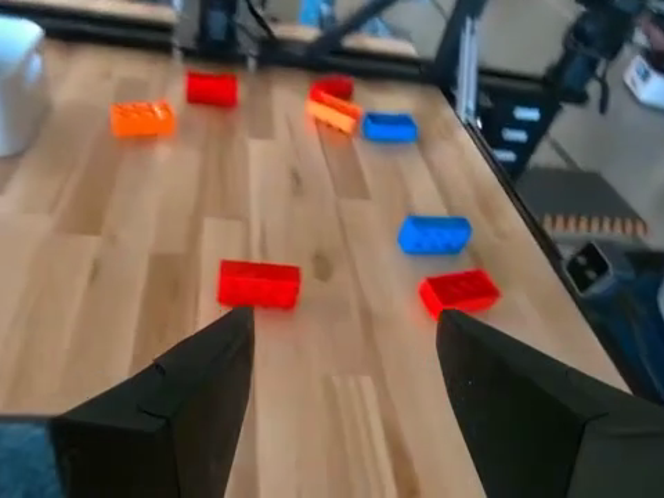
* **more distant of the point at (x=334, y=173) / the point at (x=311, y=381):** the point at (x=334, y=173)
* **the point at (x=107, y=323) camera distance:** 31.9 cm
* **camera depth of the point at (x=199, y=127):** 51.4 cm
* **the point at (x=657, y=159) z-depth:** 220.1 cm
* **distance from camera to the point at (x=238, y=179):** 46.4 cm
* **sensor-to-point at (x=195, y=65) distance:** 61.4 cm
